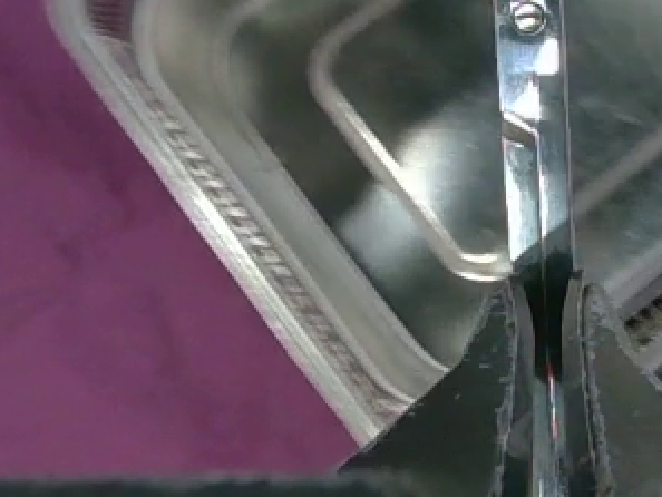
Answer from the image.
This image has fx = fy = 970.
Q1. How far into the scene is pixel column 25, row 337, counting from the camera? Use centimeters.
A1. 34.1

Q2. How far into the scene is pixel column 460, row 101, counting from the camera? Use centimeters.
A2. 30.1

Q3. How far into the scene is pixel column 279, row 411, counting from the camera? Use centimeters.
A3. 31.8

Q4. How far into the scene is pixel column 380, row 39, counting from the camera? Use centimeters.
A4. 30.9

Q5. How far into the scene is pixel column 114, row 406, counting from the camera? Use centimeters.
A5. 33.2

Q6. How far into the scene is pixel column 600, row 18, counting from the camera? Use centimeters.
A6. 29.1

